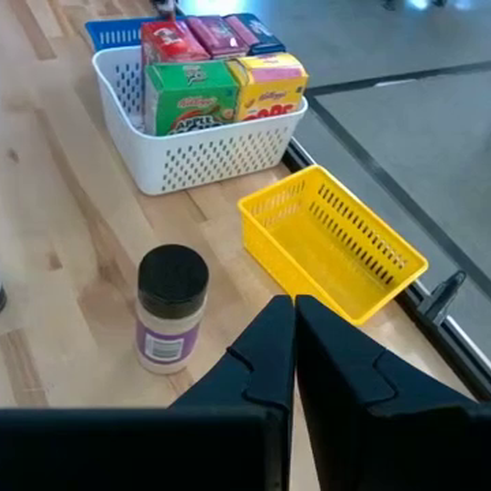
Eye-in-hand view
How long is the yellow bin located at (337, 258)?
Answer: roughly 6.4 inches
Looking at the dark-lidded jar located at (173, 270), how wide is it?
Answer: roughly 1.7 inches
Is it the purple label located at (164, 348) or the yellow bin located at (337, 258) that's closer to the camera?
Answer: the purple label
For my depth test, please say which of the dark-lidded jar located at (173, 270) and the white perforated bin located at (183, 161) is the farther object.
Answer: the white perforated bin
